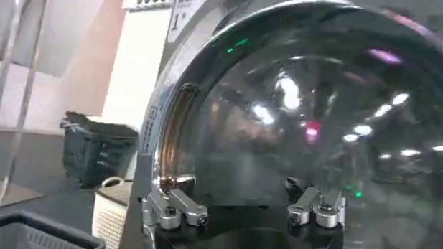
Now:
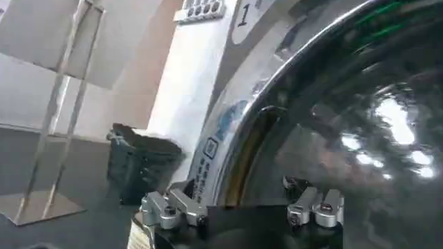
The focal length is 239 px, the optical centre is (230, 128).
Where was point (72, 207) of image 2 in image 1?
[29, 194]
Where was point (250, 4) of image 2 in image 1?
[179, 15]
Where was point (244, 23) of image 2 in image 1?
[175, 28]
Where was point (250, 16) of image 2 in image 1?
[179, 24]
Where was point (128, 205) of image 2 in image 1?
[89, 188]
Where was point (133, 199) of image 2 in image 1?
[93, 182]
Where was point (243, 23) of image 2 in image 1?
[175, 28]
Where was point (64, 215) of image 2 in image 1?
[23, 200]
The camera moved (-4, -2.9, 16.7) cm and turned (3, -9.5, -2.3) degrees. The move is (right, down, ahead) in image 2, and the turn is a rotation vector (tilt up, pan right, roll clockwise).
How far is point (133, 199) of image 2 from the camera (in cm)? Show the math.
Match in image 1: (93, 182)
Lens distortion: small
Without the rotation = (93, 182) rotated by (-3, 9.5, 2.3) degrees = (138, 186)
Parallax in y = 186 - 199 = -13 px
Pixels from centre = 186 - 128 = 58 px
Depth = (focal length * move down - pixels from centre * move ahead) / parallax = (239 * (-2.9) - 58 * 16.7) / (-13) = (-693.1 - 968.6) / (-13) = -1661.7 / (-13) = 127.8 cm
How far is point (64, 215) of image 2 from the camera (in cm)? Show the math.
Match in image 1: (23, 200)
Lens distortion: small
Without the rotation = (23, 200) rotated by (-3, 9.5, 2.3) degrees = (79, 198)
Parallax in y = 198 - 215 = -17 px
Pixels from centre = 198 - 128 = 70 px
Depth = (focal length * move down - pixels from centre * move ahead) / parallax = (239 * (-2.9) - 70 * 16.7) / (-17) = (-693.1 - 1169) / (-17) = -1862.1 / (-17) = 109.5 cm
